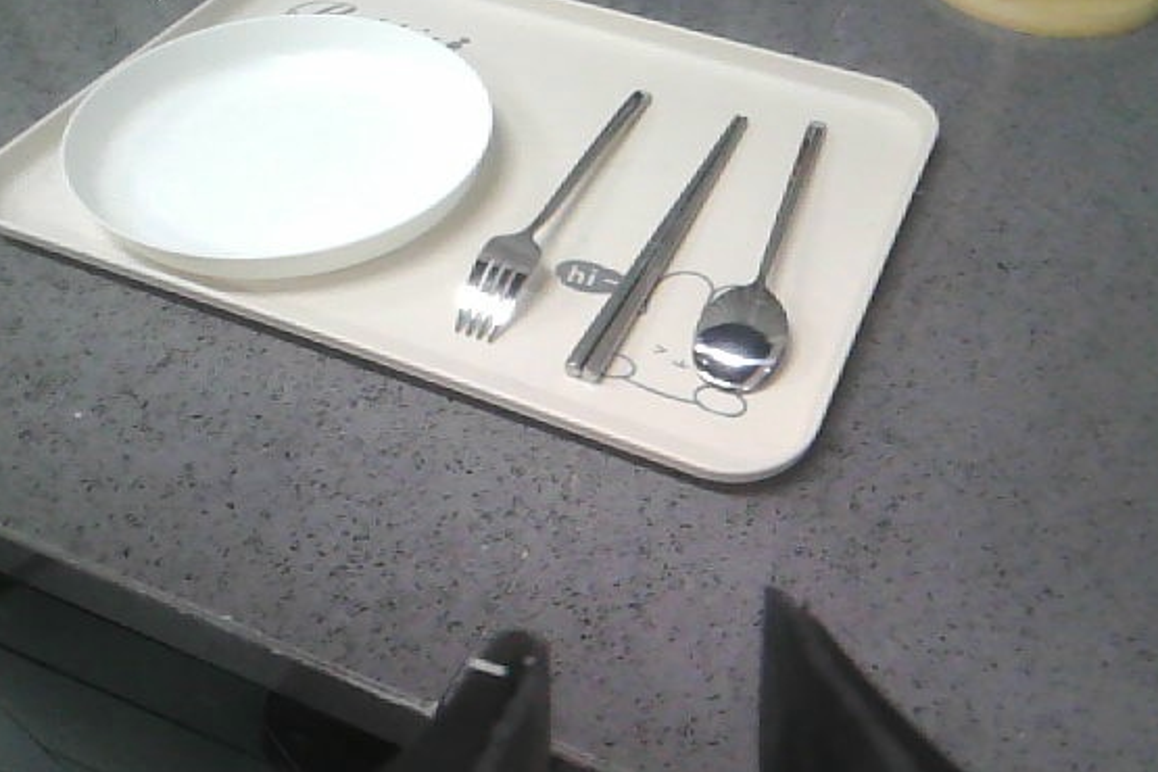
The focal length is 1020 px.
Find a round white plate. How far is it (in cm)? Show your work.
Position in the image: (259, 149)
Endpoints: (66, 167), (491, 127)
Size in pixels = sqrt((491 - 66)^2 + (167 - 127)^2) = 427 px
Real size: about 18.2 cm
Distance from the camera = focal length * real size / size in pixels = 1020 * 18.2 / 427 = 43.5 cm
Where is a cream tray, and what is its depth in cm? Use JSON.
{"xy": [560, 61], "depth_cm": 54.0}
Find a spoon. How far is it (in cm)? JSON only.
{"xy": [741, 332], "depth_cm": 40.7}
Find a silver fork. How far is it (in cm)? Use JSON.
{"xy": [510, 255], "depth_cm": 42.0}
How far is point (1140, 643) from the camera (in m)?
0.334
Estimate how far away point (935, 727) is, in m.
0.313
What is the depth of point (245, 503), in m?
0.356
